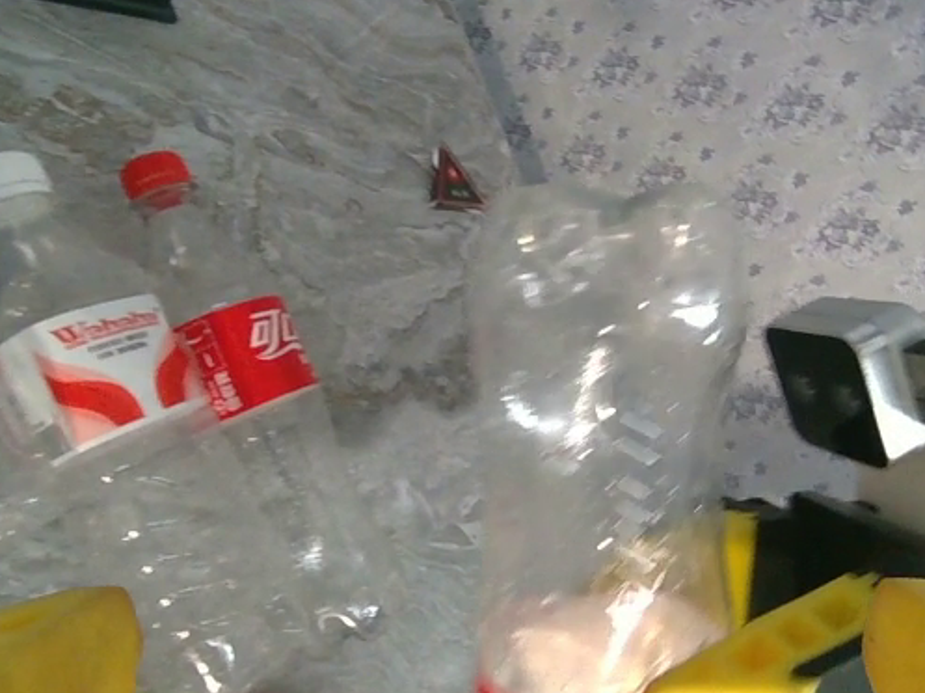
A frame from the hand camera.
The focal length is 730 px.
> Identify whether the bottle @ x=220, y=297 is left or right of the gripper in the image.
Going by the photo, left.
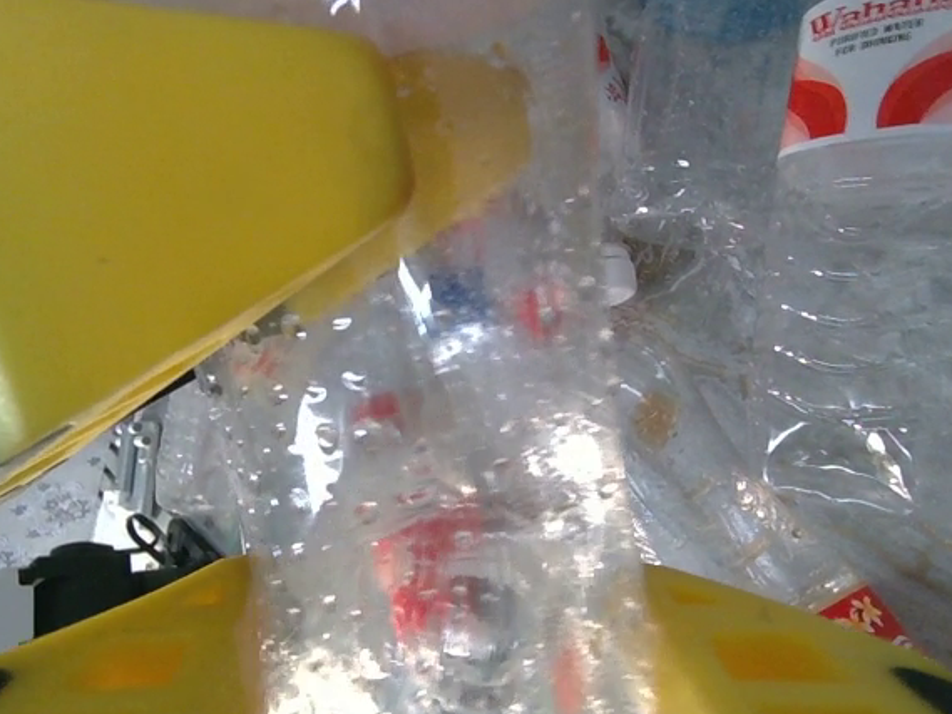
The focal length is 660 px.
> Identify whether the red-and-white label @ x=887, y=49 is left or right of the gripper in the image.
Going by the photo, right.
